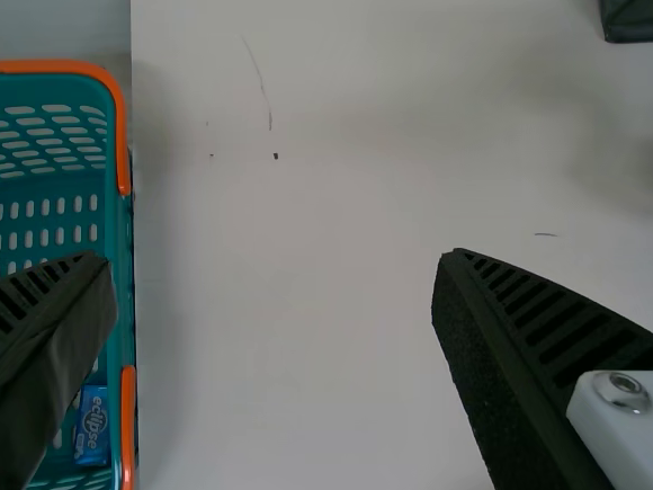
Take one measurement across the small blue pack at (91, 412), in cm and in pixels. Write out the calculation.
Physical size ≈ 7.7 cm
Edge pixels: (91, 384), (91, 465)
Apparent size = 465 - 384 = 81 px
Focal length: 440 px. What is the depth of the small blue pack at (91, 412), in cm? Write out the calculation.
Depth = focal length * physical size / apparent size = 440 * 7.7 / 81 = 41.8 cm
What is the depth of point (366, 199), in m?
0.395
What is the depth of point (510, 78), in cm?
43.6
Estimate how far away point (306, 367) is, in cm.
35.5
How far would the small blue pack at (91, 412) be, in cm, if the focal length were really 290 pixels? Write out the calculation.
Depth = focal length * physical size / apparent size = 290 * 7.7 / 81 = 27.6 cm
